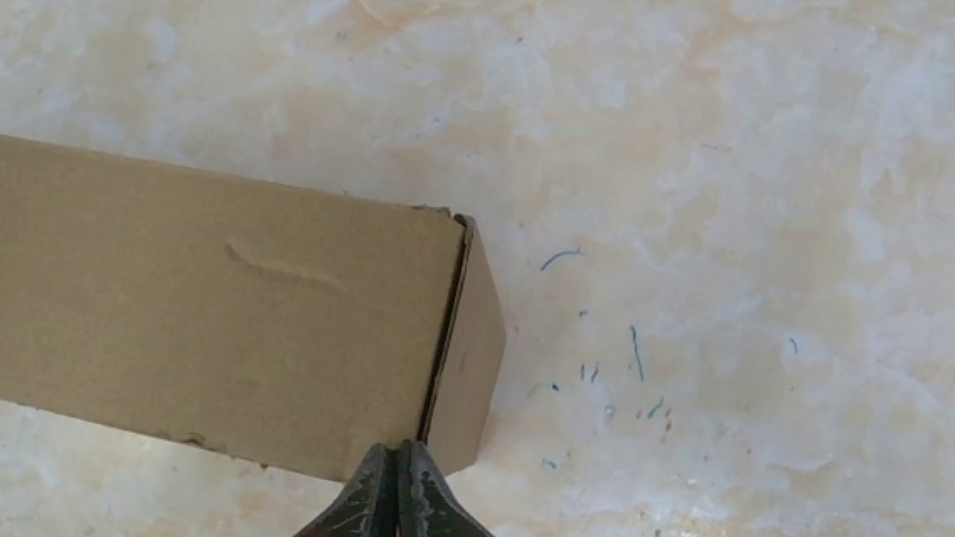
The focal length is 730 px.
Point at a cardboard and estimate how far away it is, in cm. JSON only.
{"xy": [251, 319], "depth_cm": 15.7}
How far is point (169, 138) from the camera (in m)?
0.37
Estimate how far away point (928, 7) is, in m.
0.32
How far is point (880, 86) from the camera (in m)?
0.32
